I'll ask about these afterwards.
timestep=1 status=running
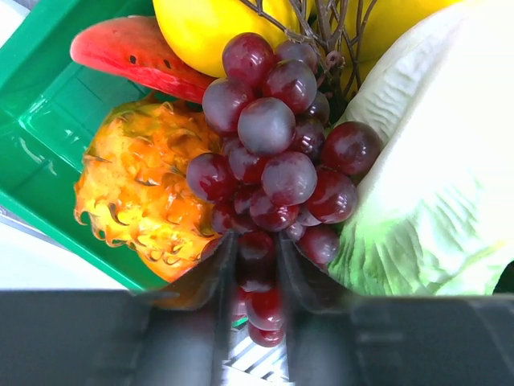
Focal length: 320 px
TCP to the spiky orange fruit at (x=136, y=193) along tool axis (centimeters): 2
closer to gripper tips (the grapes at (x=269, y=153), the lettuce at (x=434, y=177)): grapes
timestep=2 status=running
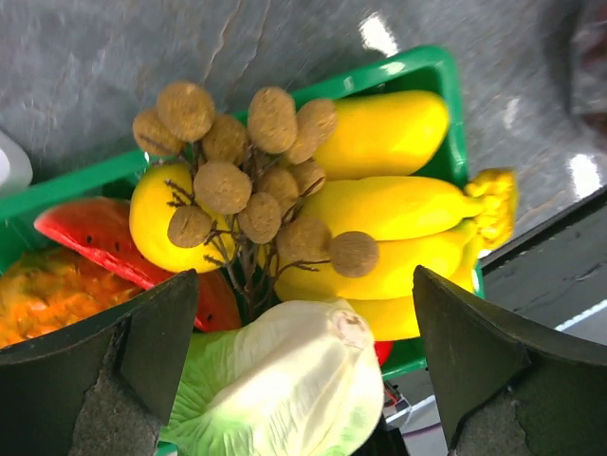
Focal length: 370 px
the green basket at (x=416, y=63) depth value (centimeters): 21
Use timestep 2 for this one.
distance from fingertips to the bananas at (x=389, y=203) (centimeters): 8
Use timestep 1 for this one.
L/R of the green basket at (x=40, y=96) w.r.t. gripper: left
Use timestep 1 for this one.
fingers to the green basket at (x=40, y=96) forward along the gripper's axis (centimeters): 12
